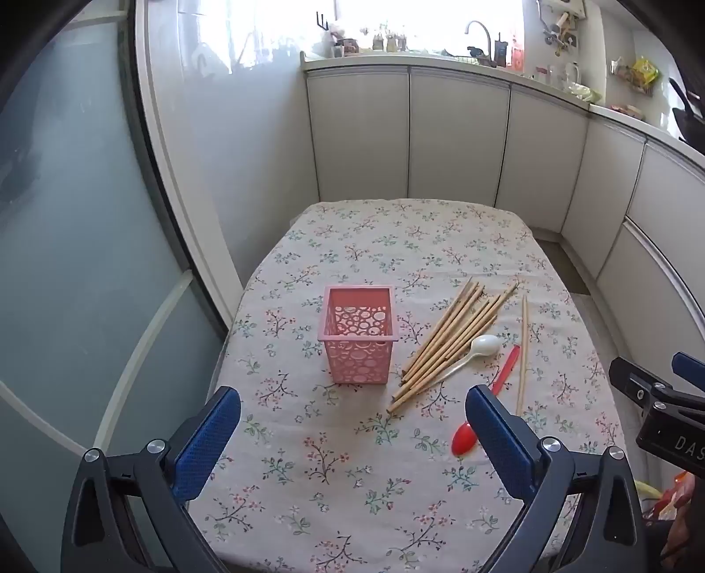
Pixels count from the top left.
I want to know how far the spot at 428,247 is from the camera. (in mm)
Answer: around 533 millimetres
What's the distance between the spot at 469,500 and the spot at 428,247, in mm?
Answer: around 459 millimetres
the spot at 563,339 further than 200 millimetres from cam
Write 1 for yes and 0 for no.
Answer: 1
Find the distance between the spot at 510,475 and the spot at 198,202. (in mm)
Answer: around 387 millimetres
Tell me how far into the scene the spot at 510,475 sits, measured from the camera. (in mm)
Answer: around 64 millimetres
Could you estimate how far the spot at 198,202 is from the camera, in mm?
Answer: around 288 millimetres
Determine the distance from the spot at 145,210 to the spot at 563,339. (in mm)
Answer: around 614 millimetres
